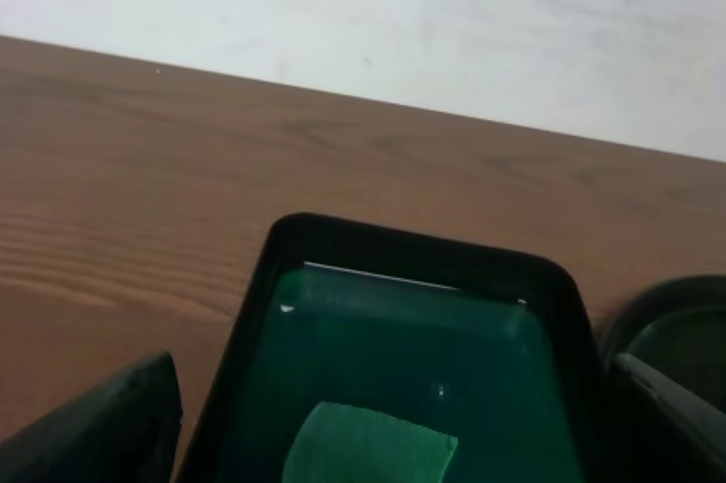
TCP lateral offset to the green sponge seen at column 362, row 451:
Left 1 centimetre
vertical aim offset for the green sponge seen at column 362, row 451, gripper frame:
Down 13 centimetres
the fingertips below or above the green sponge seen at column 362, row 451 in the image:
Above
